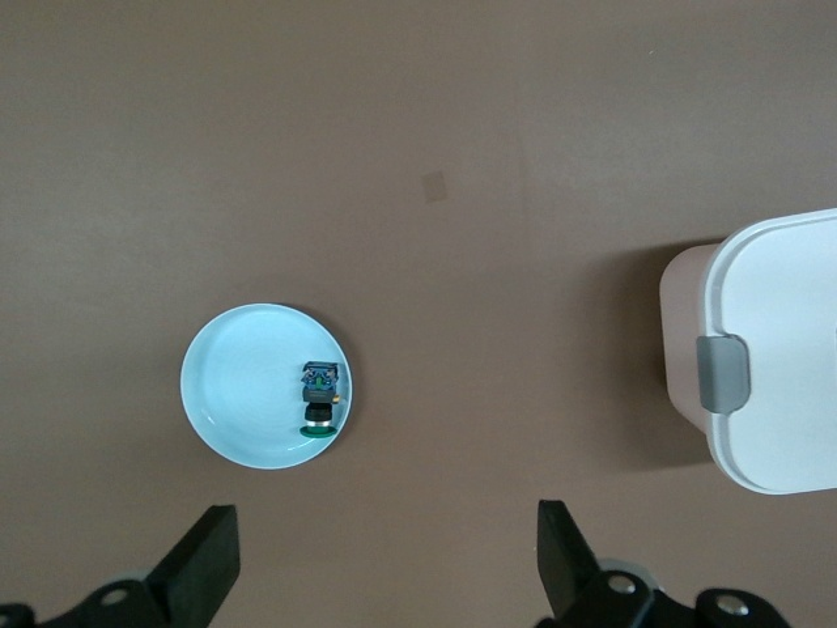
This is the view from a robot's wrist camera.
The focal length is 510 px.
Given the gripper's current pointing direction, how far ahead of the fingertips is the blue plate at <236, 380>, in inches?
15.5 in.
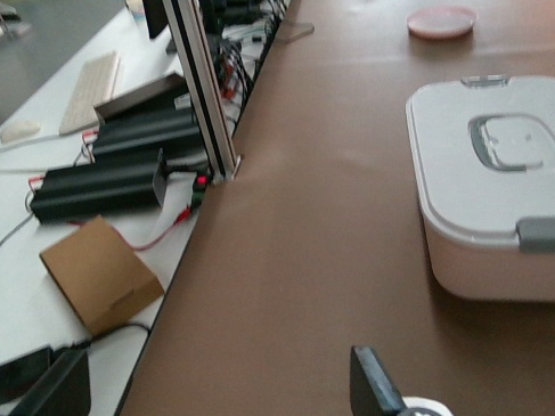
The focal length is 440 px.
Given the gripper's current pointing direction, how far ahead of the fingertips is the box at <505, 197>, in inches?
13.0 in.
